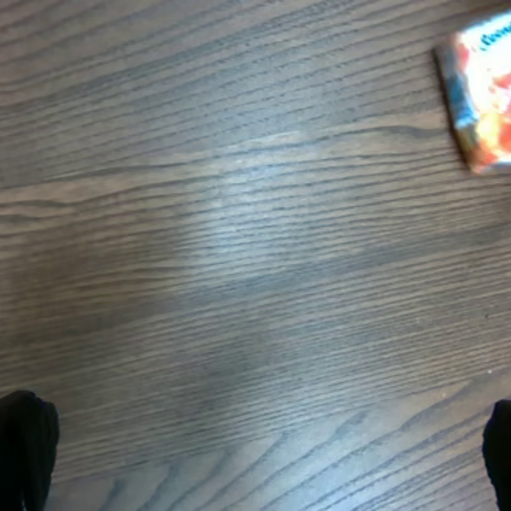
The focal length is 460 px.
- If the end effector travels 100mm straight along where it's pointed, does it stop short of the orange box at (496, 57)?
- Yes
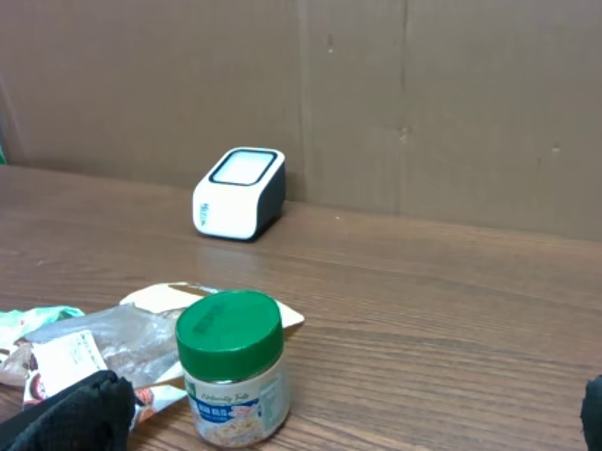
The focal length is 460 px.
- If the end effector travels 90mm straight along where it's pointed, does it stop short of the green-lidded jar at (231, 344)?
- Yes
